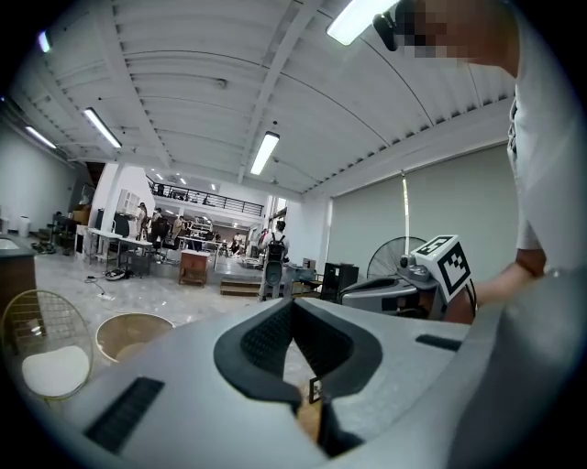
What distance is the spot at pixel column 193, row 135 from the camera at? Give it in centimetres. Maybe 186.6 centimetres.
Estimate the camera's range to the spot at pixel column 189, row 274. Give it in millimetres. Roughly 2757 millimetres from the viewpoint.
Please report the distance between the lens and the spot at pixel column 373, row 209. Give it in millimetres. 2209 millimetres or so.
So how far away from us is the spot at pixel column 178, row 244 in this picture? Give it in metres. Roughly 2.998 metres from the viewpoint.
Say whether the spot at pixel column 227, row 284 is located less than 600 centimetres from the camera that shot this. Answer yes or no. yes
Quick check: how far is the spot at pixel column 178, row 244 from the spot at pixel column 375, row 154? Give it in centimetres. 473.9 centimetres
